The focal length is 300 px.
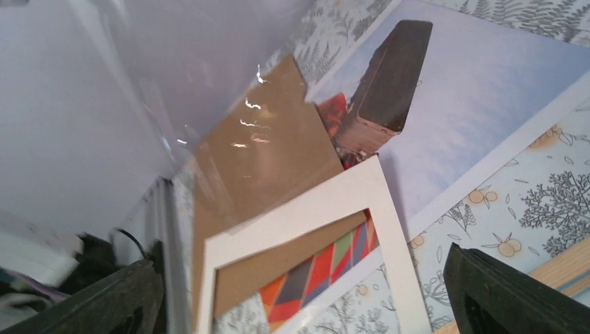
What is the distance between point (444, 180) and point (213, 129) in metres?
0.532

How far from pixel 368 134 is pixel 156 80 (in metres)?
0.483

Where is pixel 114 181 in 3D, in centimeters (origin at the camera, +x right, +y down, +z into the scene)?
(-43.8, 2.8, 71.4)

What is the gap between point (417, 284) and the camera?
0.251 metres

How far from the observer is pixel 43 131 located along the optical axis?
59.9 cm

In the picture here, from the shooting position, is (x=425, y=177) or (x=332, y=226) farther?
(x=332, y=226)

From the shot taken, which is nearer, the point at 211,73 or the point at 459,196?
the point at 459,196

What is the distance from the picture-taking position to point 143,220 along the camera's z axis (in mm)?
710

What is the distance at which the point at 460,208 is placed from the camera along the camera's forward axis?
0.832ft

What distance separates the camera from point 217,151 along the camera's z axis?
61.9 centimetres

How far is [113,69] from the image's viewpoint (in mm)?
584

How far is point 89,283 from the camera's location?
44.0 centimetres

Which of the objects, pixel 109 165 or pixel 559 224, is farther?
pixel 109 165

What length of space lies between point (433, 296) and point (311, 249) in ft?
0.445

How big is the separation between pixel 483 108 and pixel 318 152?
196mm

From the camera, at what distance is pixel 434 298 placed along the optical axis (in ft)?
0.779

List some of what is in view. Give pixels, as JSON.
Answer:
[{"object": "clear sheet", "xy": [173, 104]}]

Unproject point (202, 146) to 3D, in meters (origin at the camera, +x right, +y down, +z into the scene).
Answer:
(-0.215, -0.053, 0.681)
